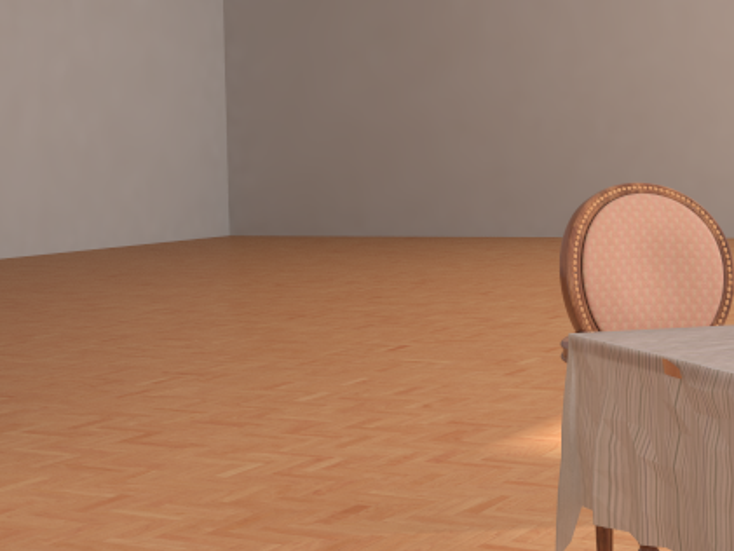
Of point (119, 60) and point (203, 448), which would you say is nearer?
point (203, 448)

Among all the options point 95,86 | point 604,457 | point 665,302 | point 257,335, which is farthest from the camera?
point 95,86

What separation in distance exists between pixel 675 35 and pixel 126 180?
6.59m

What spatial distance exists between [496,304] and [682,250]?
23.2 feet

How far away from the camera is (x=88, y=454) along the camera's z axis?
210 inches

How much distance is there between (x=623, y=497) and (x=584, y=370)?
0.24 m

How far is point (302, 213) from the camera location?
66.0ft

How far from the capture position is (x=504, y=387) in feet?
22.2

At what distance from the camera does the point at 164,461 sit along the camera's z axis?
5192mm

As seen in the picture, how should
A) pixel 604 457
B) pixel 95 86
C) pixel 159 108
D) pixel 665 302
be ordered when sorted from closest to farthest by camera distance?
pixel 604 457 → pixel 665 302 → pixel 95 86 → pixel 159 108

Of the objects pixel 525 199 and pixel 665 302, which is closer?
pixel 665 302

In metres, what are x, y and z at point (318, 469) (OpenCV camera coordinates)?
(-0.16, 0.62, 5.03)

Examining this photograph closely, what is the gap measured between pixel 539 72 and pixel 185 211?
15.7 ft

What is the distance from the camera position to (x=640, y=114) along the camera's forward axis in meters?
18.0

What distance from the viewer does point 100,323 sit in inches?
380

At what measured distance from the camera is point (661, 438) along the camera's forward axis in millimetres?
2518

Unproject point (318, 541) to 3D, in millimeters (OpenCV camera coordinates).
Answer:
(-131, 695, 4103)

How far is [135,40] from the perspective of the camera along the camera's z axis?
18.7 m

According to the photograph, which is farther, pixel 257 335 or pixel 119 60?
pixel 119 60

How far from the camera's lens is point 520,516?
438cm

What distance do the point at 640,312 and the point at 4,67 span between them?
14.1m

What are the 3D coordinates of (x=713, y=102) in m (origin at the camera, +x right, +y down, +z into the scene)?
(3.81, -1.93, 17.58)

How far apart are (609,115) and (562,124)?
0.57 meters
